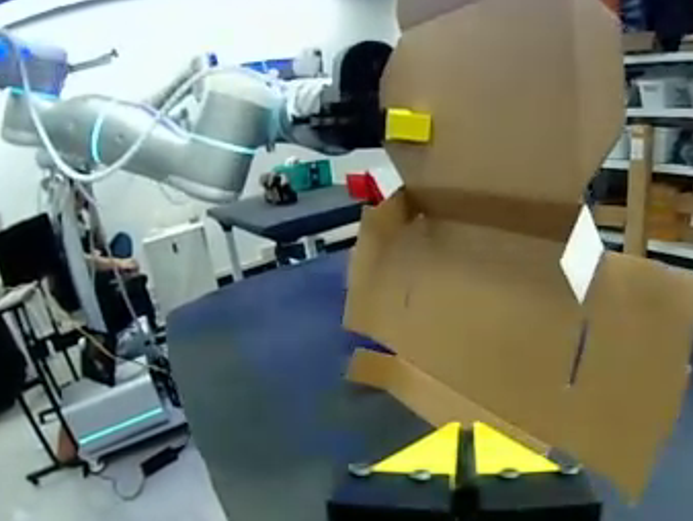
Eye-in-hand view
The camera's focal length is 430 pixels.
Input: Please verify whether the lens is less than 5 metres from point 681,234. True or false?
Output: True.
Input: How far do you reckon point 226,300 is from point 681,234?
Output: 2.67 metres.
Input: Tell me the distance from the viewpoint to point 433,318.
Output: 0.37 metres.
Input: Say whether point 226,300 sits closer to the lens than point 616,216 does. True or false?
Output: True.
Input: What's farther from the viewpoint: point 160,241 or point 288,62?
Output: Point 160,241.
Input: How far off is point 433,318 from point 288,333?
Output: 0.27 metres.
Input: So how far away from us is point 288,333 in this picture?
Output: 0.59 metres.
